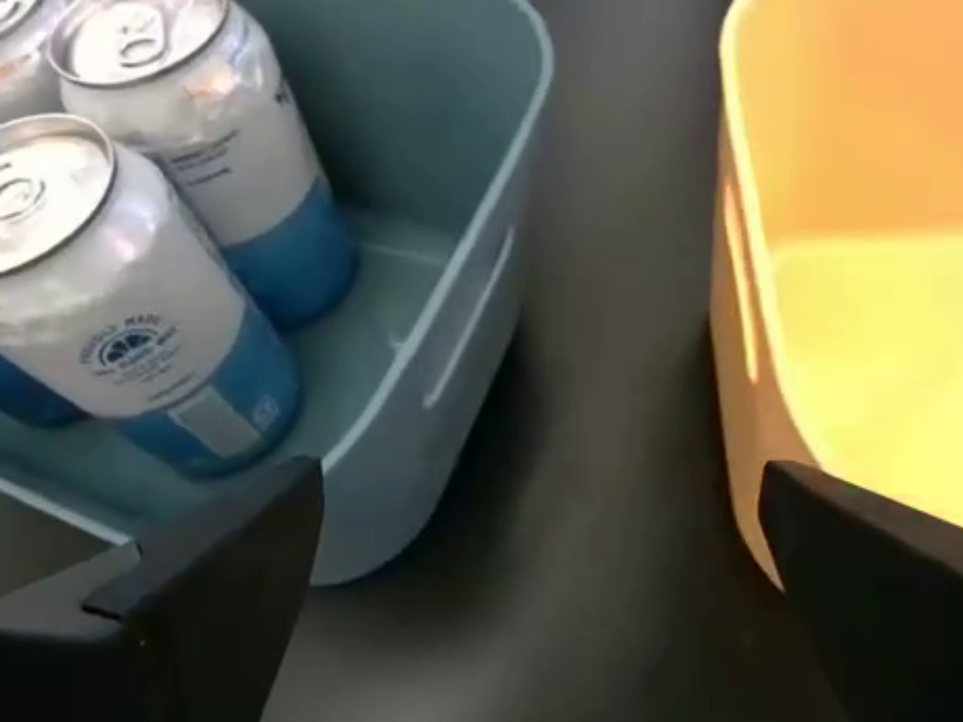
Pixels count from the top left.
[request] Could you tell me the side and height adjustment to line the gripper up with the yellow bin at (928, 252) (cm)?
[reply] Move the gripper 16.7 centimeters right and 1.0 centimeters up.
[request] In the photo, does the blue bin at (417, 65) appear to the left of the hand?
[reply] yes
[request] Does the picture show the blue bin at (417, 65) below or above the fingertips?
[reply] The blue bin at (417, 65) appears above the fingertips in the picture.
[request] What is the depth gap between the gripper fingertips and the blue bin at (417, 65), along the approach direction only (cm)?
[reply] Still 15.4 centimeters.
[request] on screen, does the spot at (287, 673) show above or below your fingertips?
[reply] The spot at (287, 673) appears below the fingertips in the picture.
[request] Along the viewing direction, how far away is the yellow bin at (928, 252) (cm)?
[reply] 26.8 centimeters or so.
